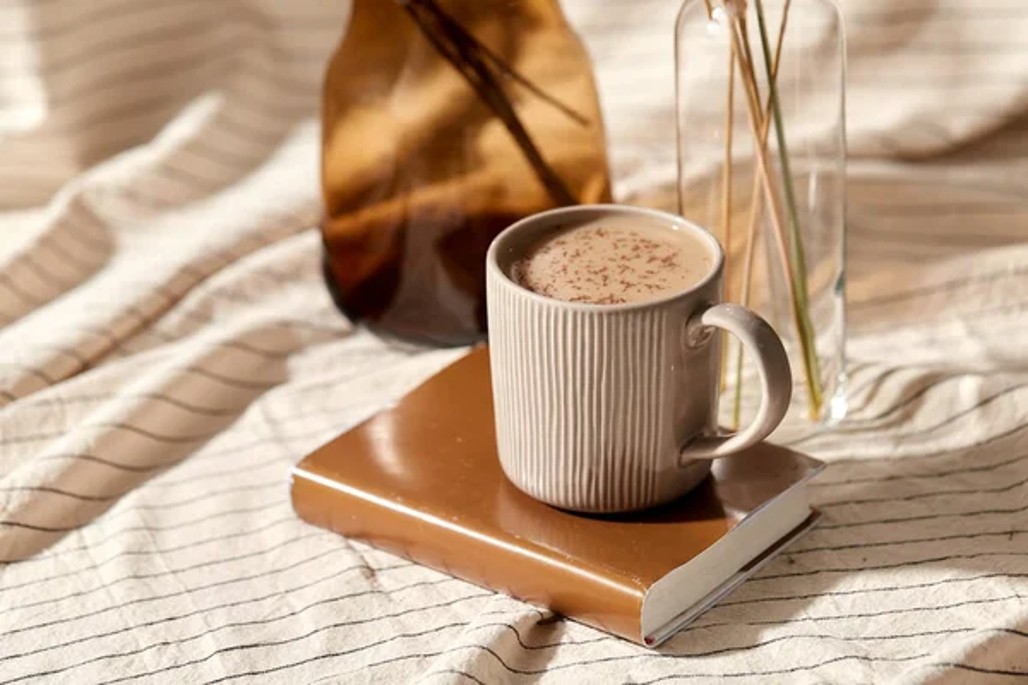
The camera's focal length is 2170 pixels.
1. Sanity check: how long is the coffee with foam really? Use m.
0.072
2. i wonder if the mug handle is wider than 0.06 meters
Yes or no?
No
3. How far does the camera sit from the mug handle? Use m.
0.747
